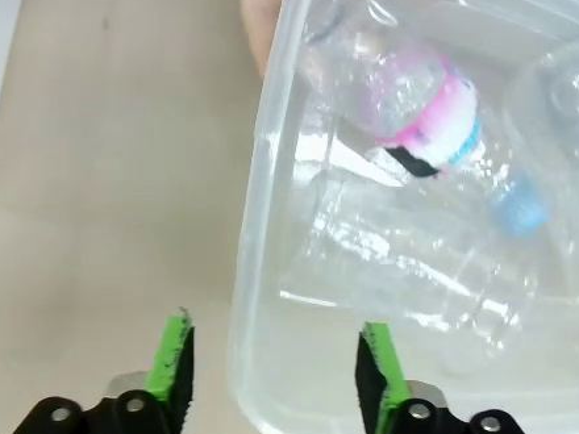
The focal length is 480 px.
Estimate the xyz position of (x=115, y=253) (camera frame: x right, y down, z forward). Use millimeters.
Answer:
(-129, 27, 337)

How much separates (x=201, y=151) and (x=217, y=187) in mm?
28

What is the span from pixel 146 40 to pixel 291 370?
272 mm

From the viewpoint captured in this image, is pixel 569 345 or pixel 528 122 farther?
pixel 569 345

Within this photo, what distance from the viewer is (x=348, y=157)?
0.335 meters

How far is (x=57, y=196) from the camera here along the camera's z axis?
1.062ft

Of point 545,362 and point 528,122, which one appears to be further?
point 545,362

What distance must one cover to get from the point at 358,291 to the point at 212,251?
115 millimetres

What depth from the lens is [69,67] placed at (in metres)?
0.312

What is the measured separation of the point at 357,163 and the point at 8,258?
27.4 centimetres

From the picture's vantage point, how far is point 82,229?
1.083 feet

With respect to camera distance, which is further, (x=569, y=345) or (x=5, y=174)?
(x=569, y=345)

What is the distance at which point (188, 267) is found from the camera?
0.347 meters

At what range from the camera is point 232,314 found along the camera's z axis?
1.158 ft

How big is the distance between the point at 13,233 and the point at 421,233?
1.026 ft

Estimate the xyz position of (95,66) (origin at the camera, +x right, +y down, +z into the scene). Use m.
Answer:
(-0.139, -0.111, 0.315)

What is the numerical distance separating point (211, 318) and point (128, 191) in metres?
0.115

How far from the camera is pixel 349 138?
33.1 centimetres

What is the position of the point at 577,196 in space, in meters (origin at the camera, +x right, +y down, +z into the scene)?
(0.254, -0.019, 0.368)

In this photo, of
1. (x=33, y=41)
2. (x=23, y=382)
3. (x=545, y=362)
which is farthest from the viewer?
(x=545, y=362)

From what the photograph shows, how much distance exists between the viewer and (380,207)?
0.347 m

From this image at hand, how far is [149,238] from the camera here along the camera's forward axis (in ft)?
1.113

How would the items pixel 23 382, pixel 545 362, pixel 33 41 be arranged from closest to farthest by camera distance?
1. pixel 33 41
2. pixel 23 382
3. pixel 545 362
